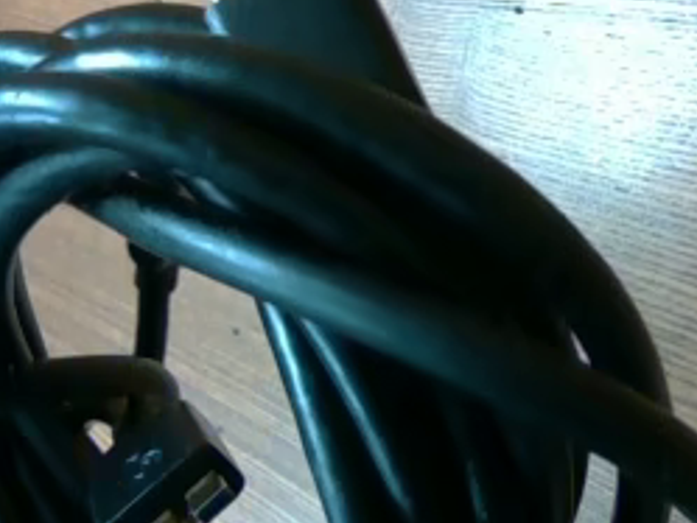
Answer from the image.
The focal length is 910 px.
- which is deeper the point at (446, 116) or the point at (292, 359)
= point at (446, 116)
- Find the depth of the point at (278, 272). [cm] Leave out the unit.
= 7.8
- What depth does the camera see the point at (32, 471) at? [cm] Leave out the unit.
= 15.2
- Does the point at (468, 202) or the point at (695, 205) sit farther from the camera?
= point at (695, 205)
